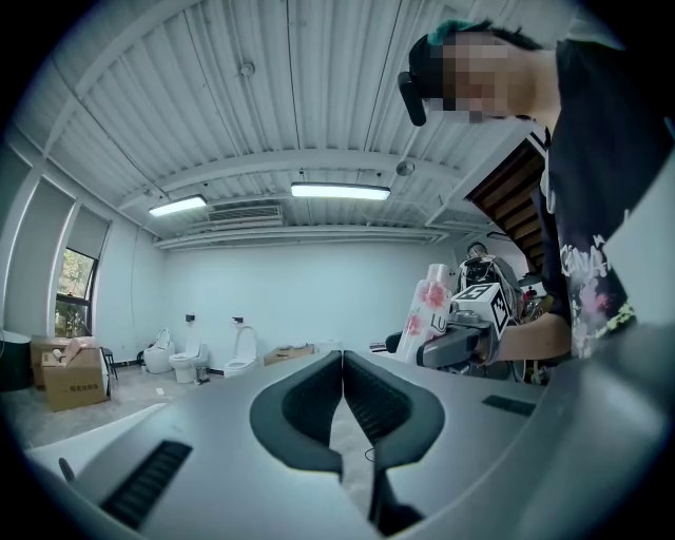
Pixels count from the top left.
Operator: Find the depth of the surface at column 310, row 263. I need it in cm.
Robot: Approximately 312.9 cm
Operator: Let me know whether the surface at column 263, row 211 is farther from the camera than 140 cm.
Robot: Yes
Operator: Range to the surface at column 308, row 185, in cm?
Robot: Approximately 173.2 cm
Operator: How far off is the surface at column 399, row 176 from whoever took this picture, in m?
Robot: Approximately 2.027 m
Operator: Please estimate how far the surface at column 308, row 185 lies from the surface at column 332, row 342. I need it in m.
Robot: Approximately 2.398 m
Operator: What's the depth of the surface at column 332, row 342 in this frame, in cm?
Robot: Approximately 257.1 cm
